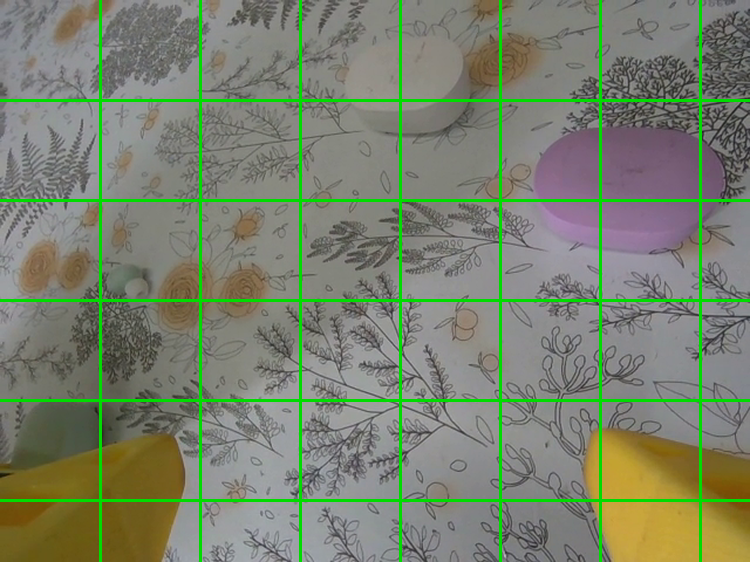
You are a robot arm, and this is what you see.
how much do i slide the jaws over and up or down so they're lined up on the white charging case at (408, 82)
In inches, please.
right by 0.5; up by 2.6
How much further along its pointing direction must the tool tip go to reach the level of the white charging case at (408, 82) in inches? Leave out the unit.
6.0
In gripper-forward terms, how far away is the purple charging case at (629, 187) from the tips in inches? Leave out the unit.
3.2
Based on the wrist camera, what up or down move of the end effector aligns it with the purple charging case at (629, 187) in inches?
up by 1.4
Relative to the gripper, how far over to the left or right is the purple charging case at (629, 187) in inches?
right by 3.3
